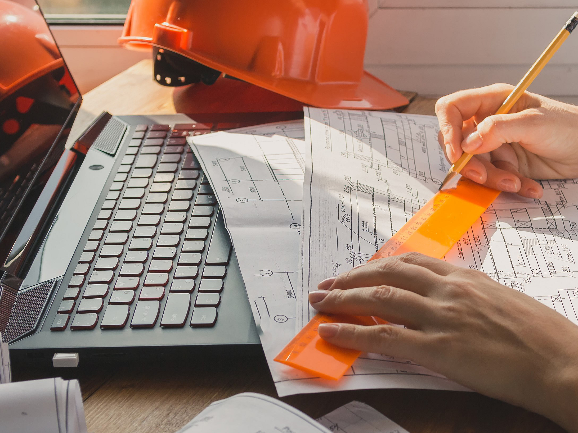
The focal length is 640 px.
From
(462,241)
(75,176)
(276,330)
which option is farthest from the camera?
(75,176)

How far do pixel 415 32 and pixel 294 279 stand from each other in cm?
68

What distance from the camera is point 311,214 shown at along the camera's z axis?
0.58m

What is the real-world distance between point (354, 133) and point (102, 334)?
379 millimetres

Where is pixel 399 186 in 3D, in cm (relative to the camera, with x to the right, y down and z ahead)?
(11, -3, 65)

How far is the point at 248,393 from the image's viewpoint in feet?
1.27

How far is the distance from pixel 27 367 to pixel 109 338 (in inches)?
2.7

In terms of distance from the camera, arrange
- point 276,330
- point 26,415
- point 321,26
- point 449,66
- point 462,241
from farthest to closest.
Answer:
1. point 449,66
2. point 321,26
3. point 462,241
4. point 276,330
5. point 26,415

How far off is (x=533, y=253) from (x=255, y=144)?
1.10ft

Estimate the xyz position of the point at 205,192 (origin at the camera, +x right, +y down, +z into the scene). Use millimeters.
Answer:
(-82, -24, 653)

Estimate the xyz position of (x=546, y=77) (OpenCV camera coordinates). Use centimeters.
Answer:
(43, -23, 104)

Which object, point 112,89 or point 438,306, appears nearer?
point 438,306

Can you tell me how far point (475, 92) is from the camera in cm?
70

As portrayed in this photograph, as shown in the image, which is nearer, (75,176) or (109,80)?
(75,176)

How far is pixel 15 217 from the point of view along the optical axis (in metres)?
0.62

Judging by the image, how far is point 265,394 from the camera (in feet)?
1.41

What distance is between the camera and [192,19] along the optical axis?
0.82 metres

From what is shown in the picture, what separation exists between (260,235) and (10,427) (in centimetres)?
25

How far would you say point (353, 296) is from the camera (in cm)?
45

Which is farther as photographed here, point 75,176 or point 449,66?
point 449,66

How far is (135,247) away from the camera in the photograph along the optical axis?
22.3 inches

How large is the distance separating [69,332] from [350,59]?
557 mm

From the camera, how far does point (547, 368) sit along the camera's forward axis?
0.39 metres
